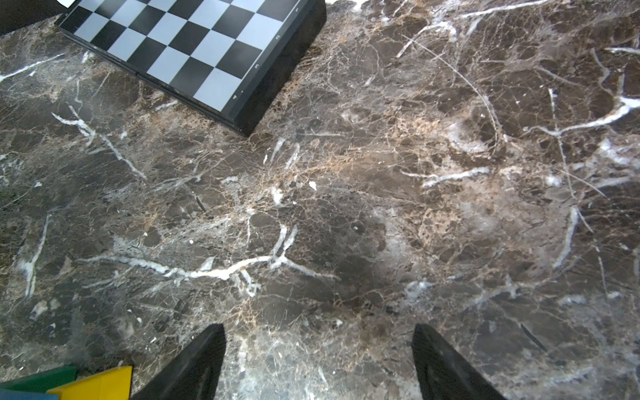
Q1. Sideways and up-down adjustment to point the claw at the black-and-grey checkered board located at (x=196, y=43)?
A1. Move 11.4 cm to the left and 12.0 cm up.

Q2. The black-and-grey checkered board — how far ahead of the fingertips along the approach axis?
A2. About 18.7 cm along the axis.

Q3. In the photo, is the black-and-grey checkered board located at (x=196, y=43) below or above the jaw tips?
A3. The black-and-grey checkered board located at (x=196, y=43) appears above the jaw tips in the photo.

